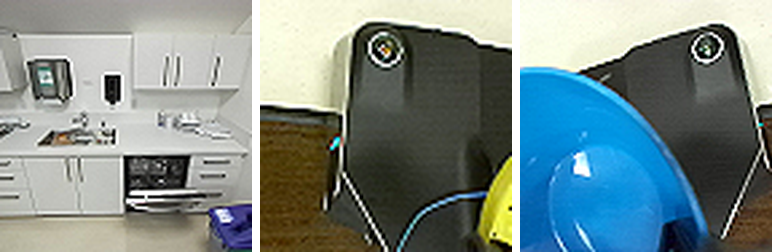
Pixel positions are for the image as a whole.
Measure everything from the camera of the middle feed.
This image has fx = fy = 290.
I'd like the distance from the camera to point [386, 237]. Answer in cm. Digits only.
40.1
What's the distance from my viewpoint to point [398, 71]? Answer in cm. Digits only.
46.1
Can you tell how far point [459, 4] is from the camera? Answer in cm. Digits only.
79.7
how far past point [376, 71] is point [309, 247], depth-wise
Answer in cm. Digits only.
24.3
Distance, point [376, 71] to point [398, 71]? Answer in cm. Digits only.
3.6
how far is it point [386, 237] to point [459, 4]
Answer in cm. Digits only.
66.9
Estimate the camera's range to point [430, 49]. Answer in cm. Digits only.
47.5
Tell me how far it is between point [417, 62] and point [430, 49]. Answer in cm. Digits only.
3.1
